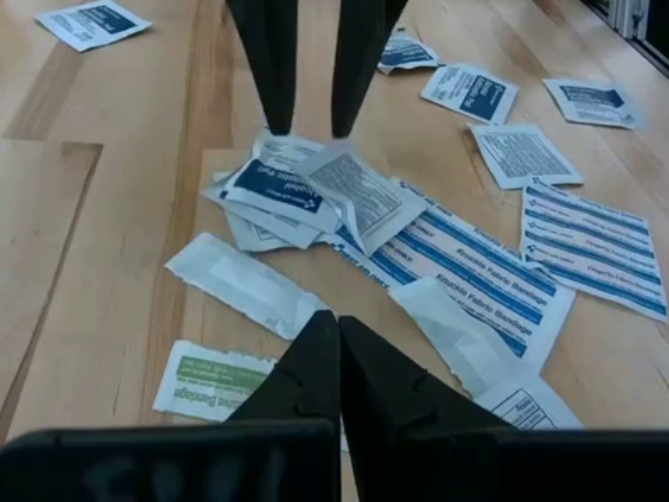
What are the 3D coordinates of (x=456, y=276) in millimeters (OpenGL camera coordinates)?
(47, -10, -179)

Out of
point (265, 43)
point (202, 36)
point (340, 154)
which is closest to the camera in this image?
point (265, 43)

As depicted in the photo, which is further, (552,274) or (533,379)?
(552,274)

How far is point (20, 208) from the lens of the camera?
16.2 cm

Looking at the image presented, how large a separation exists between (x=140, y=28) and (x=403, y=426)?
0.941 feet

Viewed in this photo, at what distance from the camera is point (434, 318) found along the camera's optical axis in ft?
0.532

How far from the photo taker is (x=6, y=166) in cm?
17.5

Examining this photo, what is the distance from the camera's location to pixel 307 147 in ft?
0.697

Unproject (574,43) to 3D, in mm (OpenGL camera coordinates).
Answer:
(181, 157, -355)

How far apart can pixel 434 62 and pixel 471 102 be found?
0.045 meters

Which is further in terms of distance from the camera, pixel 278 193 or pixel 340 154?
pixel 340 154

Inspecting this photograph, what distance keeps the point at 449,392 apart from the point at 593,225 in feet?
0.593

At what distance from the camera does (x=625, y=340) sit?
6.83 inches

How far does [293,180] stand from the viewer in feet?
0.637

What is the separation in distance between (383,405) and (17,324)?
0.412 feet

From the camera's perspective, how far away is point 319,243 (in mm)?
178

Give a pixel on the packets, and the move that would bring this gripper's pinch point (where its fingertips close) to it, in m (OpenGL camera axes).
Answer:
(311, 195), offset (-0.012, 0.043, -0.081)

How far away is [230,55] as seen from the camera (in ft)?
0.857
